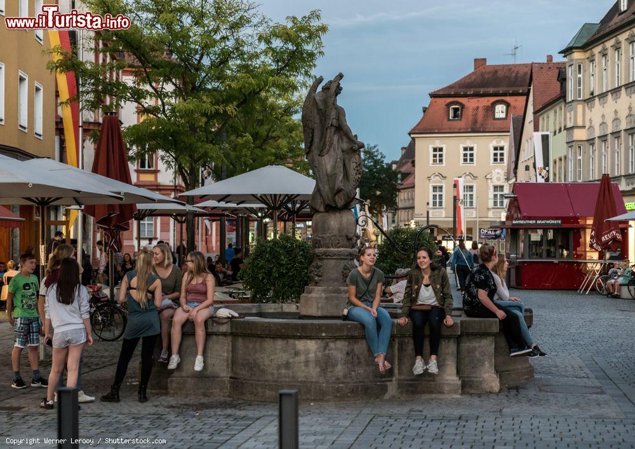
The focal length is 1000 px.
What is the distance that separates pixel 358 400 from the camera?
1004cm

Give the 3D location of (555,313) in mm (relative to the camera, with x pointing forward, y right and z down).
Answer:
(22641, 5409, 2009)

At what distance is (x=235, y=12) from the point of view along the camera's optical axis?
26141mm

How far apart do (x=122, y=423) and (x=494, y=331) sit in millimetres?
3965

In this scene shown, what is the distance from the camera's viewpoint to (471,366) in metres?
10.5

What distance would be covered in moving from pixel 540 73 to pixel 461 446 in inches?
2434

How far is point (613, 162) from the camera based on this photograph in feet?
154

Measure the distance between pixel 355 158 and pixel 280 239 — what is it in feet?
18.9

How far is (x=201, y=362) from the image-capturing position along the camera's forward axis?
10273 millimetres

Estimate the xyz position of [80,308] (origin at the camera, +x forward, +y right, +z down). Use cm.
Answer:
(956, -227, 81)

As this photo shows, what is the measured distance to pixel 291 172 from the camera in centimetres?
1956

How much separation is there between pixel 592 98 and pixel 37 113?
1138 inches

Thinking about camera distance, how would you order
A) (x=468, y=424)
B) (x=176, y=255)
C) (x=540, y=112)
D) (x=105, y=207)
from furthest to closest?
(x=540, y=112) > (x=176, y=255) > (x=105, y=207) > (x=468, y=424)

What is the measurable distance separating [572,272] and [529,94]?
36559 mm

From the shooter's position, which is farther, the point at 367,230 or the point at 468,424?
the point at 367,230

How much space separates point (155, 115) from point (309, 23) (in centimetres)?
478

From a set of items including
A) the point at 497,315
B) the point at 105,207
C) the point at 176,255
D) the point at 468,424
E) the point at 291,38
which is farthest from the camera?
the point at 176,255

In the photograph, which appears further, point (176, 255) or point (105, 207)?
point (176, 255)

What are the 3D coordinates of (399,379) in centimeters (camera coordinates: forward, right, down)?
(1028, 85, 159)

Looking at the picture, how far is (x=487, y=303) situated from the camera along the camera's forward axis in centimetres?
1095

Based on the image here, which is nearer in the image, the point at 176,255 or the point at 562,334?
the point at 562,334

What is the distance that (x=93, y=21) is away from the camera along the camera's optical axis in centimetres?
2500

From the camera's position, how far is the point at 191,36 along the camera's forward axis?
25562mm
